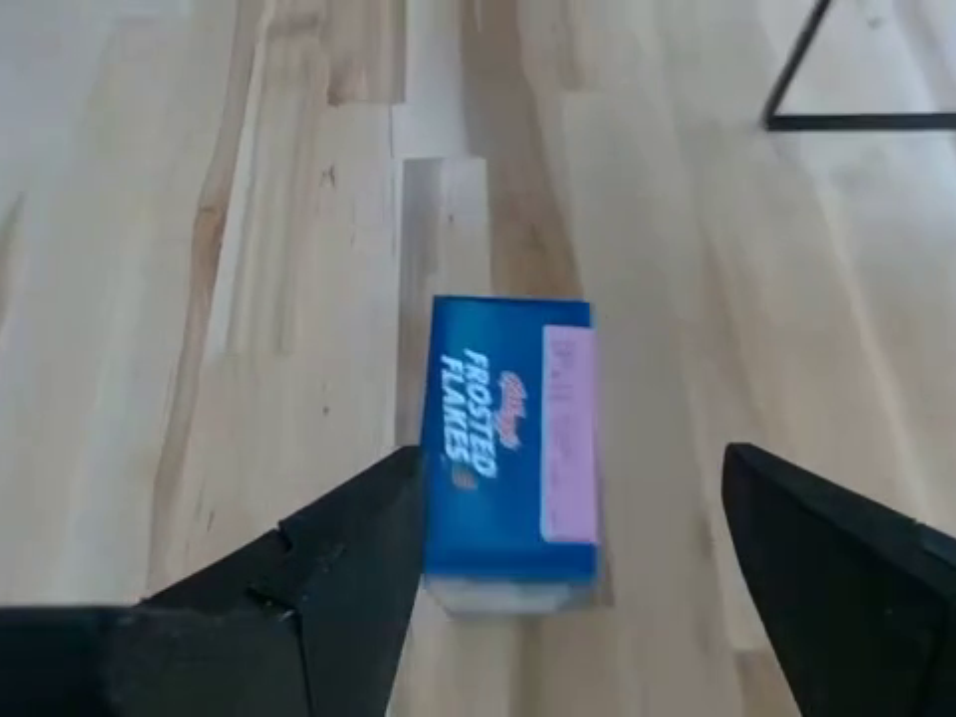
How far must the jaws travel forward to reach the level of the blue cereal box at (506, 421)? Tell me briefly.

Looks like 4.5 cm.

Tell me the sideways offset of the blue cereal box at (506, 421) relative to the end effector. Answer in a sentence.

My estimate is 1.5 cm to the left.

